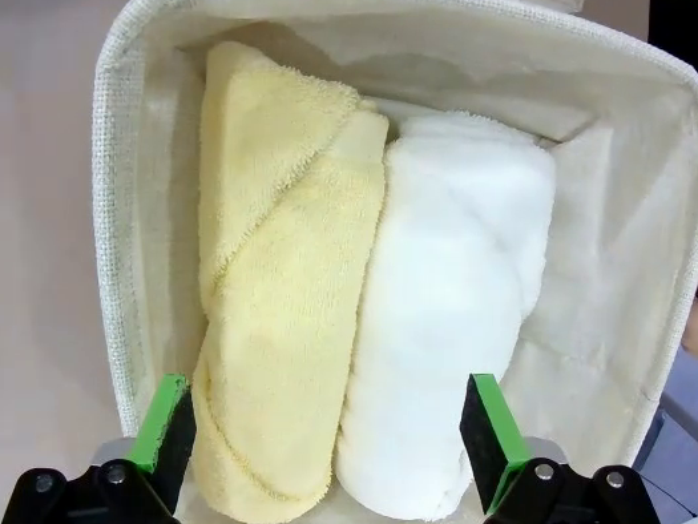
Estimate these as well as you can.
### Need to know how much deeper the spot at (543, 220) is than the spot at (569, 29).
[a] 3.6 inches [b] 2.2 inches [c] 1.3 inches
b

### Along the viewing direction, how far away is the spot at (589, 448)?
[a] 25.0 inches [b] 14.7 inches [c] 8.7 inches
c

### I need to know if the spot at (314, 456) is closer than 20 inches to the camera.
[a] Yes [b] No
a

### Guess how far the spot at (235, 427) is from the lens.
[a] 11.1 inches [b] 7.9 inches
b

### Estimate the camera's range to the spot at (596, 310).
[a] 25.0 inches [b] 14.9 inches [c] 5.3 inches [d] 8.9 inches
d

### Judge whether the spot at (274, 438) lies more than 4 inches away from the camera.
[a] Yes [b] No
a

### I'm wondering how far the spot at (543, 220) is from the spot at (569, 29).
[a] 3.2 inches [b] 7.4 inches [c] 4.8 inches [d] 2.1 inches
a

